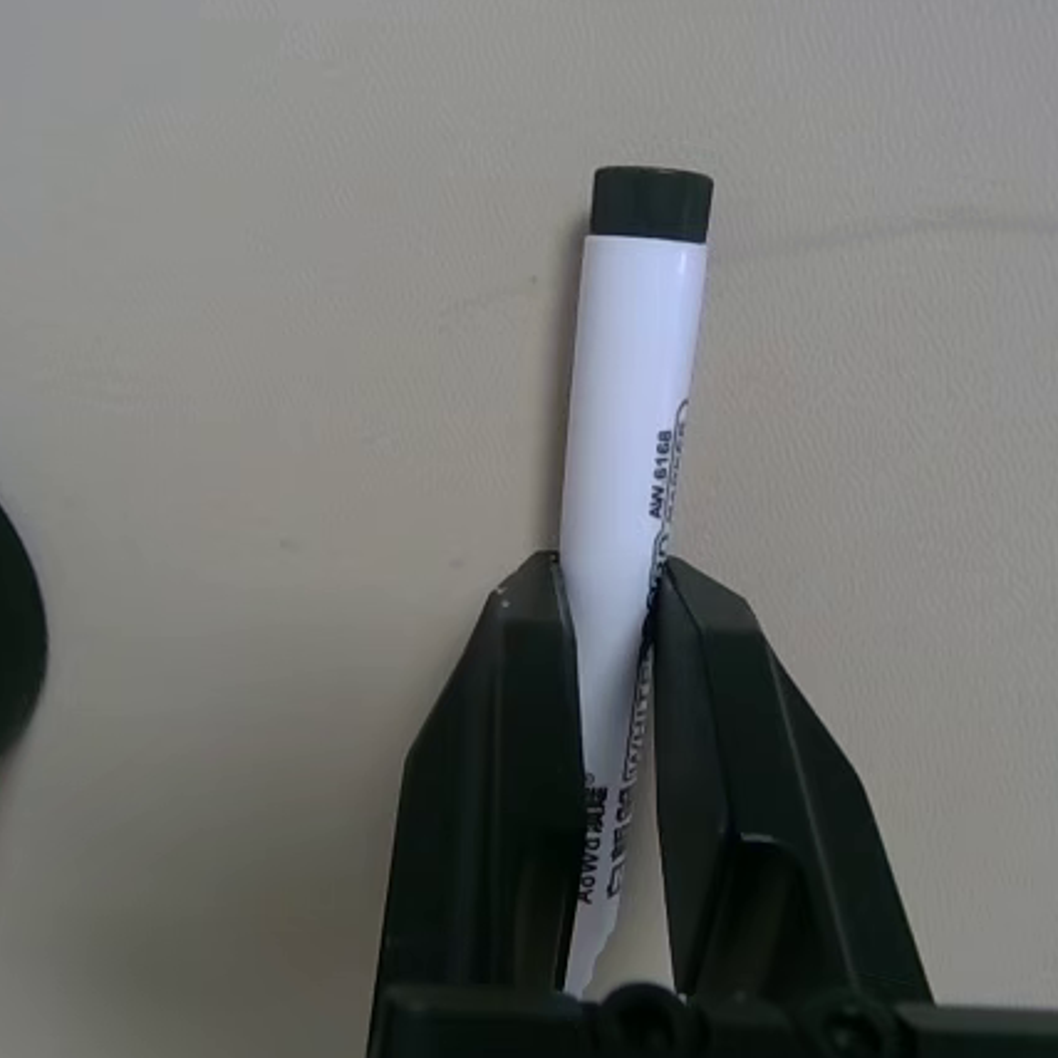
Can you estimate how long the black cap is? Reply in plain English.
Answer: The physical length of the black cap comes to roughly 1.3 centimeters.
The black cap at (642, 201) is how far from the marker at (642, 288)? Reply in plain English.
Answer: The segment joining the marker at (642, 288) and the black cap at (642, 201) has a length of 0.9 centimeters.
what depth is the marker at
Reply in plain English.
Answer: From the viewpoint of this photo, the marker is 10.8 centimeters away.
